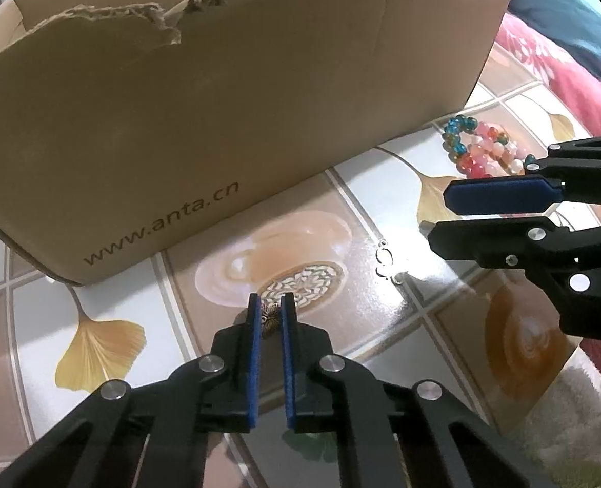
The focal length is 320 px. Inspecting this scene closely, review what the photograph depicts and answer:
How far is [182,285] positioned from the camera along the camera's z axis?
0.425 ft

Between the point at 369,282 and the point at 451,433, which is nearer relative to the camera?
the point at 451,433

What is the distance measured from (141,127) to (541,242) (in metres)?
0.131

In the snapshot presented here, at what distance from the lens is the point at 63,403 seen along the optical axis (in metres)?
0.095

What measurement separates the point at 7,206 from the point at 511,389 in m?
0.212

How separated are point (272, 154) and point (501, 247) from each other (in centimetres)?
9.8

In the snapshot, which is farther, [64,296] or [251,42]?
[64,296]

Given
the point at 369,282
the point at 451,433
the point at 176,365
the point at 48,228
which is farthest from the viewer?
the point at 369,282

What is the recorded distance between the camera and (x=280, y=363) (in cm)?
11.8

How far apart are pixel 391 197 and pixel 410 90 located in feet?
0.193

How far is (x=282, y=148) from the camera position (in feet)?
0.419

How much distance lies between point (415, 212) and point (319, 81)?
0.085 m

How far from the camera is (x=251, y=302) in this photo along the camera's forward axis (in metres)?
0.114

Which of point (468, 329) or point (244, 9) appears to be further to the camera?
point (468, 329)

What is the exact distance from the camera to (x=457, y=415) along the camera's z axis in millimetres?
58

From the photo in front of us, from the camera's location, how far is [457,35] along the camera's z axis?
0.125m

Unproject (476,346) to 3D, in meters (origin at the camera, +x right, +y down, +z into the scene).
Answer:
(0.081, 0.047, 0.124)

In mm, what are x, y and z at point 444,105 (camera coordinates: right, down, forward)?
(101, -92, 185)

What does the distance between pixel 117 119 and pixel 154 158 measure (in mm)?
21

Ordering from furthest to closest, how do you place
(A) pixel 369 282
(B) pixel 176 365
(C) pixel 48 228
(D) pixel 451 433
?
(A) pixel 369 282 > (B) pixel 176 365 > (C) pixel 48 228 > (D) pixel 451 433

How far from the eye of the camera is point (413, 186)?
0.165 m

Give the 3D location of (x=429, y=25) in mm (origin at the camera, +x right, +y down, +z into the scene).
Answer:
(62, -97, 109)

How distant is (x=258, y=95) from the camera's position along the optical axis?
3.74 inches
